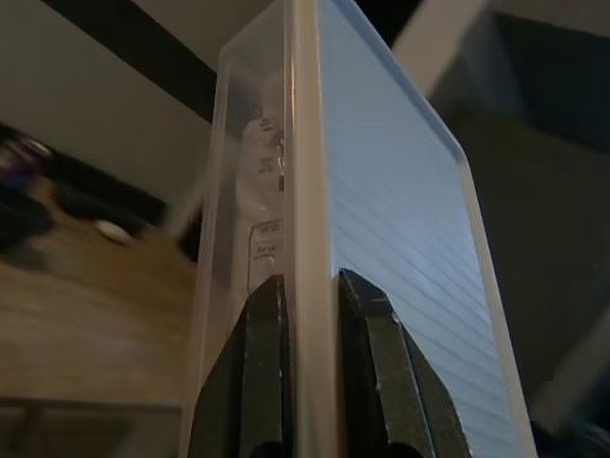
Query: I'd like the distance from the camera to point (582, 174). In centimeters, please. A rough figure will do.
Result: Its depth is about 92cm.
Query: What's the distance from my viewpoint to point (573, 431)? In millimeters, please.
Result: Maybe 899mm.
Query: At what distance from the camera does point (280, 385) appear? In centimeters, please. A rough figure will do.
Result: Depth: 7cm.
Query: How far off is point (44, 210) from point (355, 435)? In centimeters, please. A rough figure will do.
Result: Best guess: 74cm.
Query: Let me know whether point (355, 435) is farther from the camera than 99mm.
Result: No
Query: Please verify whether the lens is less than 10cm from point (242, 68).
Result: No
